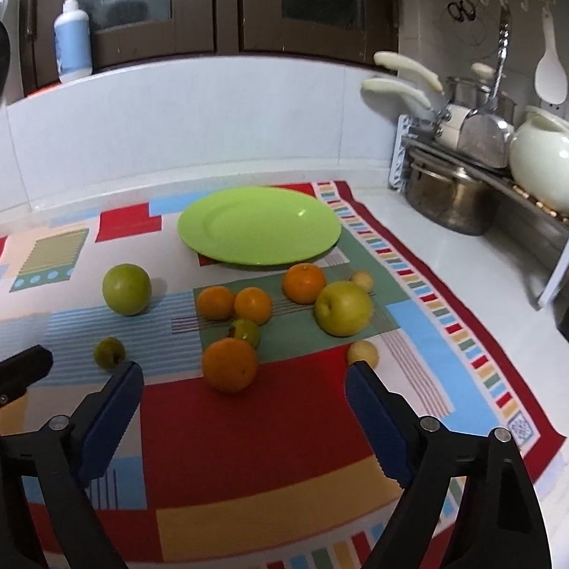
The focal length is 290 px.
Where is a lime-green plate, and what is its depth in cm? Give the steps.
Position in the image: (243, 226)
Opposite edges: (177, 226), (340, 226)
Apparent size = 340 - 177 = 163 px
Physical size: about 21.9 cm
Depth = focal length * physical size / apparent size = 290 * 21.9 / 163 = 39.0 cm
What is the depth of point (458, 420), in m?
0.169
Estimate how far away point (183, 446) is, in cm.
17.5
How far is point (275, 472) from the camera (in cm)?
16.0
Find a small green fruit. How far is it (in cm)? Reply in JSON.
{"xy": [110, 351], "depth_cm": 21.4}
